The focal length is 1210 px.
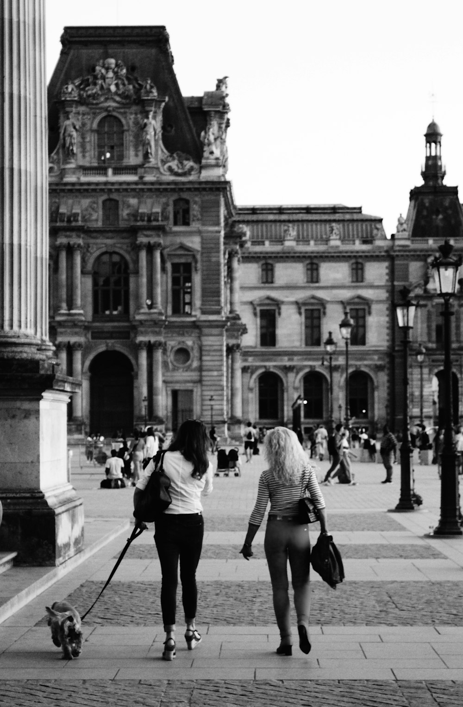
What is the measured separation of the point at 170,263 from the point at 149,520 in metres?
58.4

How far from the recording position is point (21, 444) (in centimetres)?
1419

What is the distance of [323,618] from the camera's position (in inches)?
465

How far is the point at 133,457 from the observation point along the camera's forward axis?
38156mm

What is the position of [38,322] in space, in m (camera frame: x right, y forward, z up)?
(-2.40, 15.07, 0.39)

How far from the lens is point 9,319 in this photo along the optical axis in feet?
47.8

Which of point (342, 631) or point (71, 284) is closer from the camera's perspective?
point (342, 631)

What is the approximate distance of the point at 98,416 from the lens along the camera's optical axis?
69.1 metres

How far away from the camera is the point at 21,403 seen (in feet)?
46.6

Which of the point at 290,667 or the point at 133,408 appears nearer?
the point at 290,667

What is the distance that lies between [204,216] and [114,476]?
1387 inches

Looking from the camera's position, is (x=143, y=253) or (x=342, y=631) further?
(x=143, y=253)

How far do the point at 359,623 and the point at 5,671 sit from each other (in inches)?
143

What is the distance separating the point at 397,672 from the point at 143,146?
59.7m

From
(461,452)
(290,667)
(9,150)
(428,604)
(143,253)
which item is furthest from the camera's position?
(143,253)

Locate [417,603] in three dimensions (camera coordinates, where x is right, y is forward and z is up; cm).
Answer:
(194, 1262, -261)

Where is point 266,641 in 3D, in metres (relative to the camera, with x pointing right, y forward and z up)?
(0.31, 10.58, -2.52)

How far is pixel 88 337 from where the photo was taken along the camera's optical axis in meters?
68.3

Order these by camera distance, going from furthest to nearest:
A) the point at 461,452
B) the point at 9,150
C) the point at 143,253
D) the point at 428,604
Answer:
the point at 143,253 → the point at 461,452 → the point at 9,150 → the point at 428,604

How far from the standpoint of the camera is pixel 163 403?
67562 mm

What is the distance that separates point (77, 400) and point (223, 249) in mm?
14086

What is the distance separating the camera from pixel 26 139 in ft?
49.1

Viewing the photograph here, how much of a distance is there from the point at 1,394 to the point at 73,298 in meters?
54.2
